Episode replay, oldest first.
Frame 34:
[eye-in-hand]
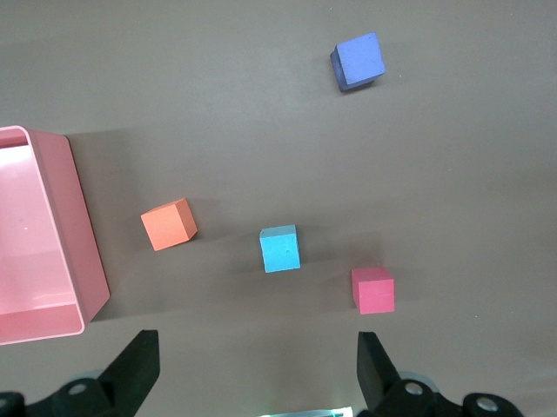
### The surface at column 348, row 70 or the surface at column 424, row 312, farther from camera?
the surface at column 424, row 312

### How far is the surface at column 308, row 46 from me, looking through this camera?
53.4 centimetres

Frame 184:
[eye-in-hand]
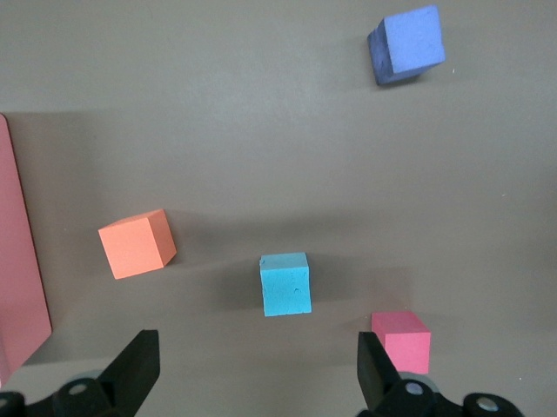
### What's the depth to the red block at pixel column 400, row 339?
42.3 centimetres

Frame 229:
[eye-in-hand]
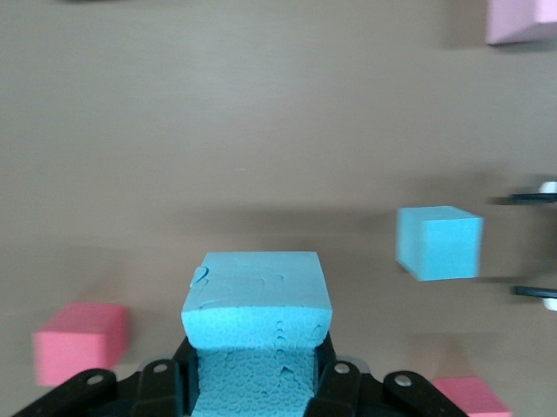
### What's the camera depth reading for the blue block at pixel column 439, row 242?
31.9 centimetres

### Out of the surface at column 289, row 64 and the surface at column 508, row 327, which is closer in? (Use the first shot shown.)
the surface at column 289, row 64

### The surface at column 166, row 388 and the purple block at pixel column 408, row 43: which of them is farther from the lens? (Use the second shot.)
the surface at column 166, row 388

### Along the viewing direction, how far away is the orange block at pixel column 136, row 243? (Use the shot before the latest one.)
38.6 centimetres

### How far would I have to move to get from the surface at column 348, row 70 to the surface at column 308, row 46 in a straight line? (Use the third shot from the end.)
9.3 centimetres

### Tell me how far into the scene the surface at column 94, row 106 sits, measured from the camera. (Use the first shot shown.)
55.2 centimetres

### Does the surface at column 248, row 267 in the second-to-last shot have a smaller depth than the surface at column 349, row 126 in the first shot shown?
yes

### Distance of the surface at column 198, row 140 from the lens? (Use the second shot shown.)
42.6 centimetres

